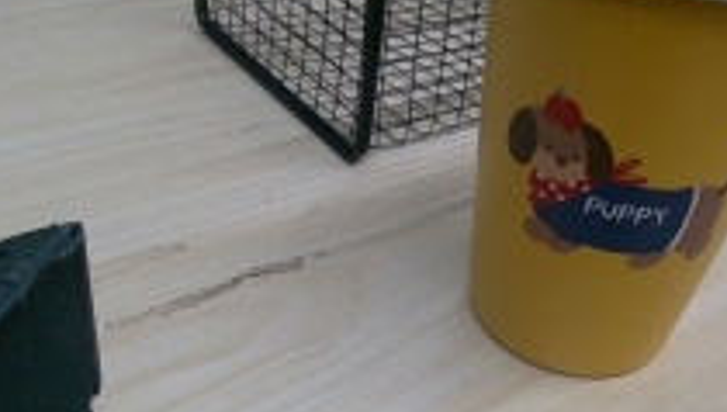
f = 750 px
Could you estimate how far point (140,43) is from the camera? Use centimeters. About 36.0 centimeters
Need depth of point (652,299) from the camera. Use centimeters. About 18.4 centimeters
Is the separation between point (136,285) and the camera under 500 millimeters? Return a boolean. True
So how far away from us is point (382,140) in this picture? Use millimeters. About 301 millimeters
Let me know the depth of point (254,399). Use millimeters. About 193 millimeters
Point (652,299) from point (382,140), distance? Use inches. About 5.6 inches
